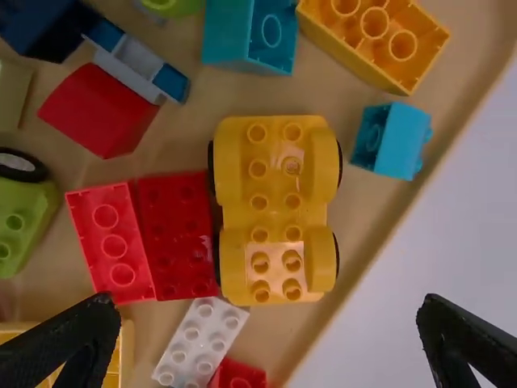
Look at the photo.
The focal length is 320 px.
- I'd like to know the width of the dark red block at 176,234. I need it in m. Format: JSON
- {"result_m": 0.034}
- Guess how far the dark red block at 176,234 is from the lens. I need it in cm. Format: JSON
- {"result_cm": 15.4}
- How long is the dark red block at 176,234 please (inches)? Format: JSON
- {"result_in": 2.5}
